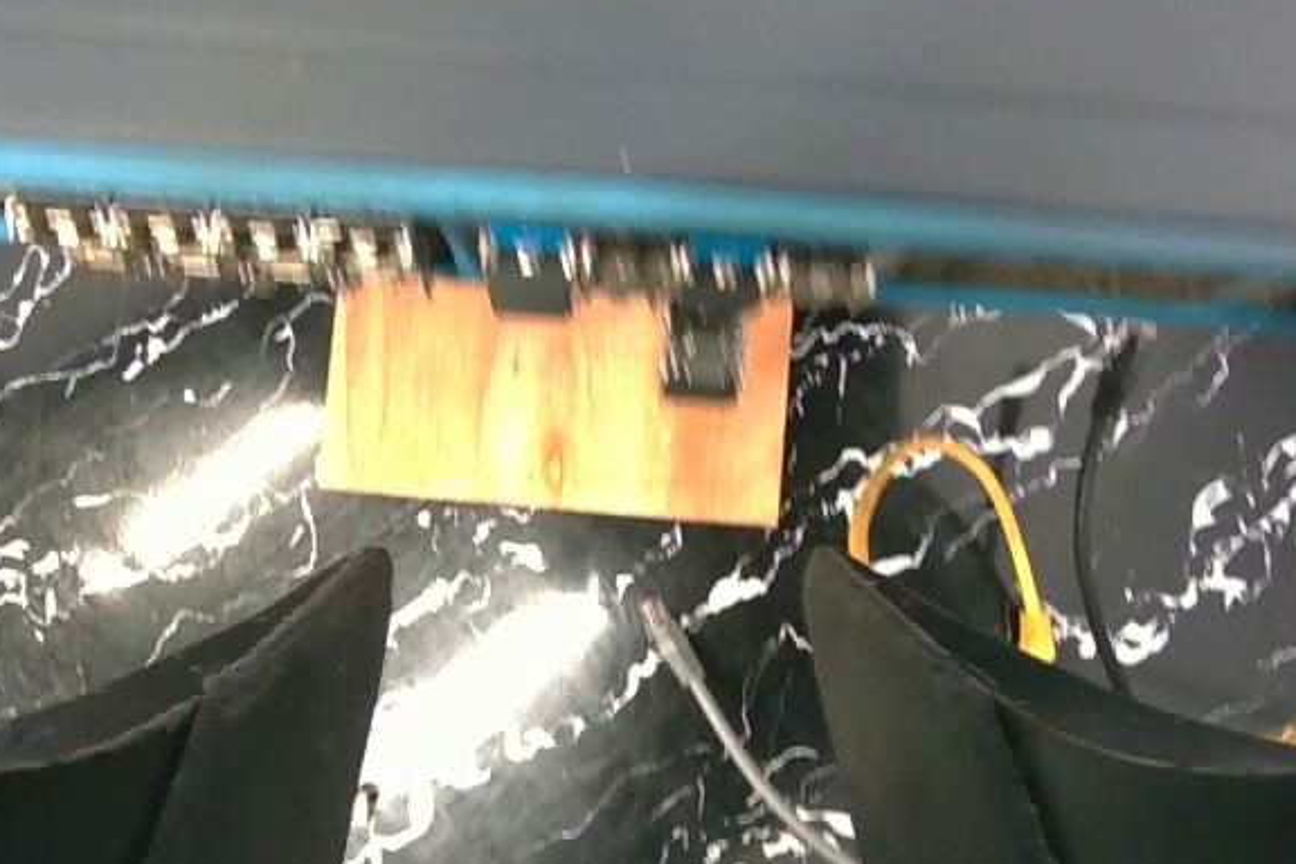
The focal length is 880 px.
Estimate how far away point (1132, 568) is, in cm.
42.1
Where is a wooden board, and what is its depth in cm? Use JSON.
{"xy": [460, 403], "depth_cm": 42.7}
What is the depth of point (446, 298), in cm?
43.0
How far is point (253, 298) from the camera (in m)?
0.448
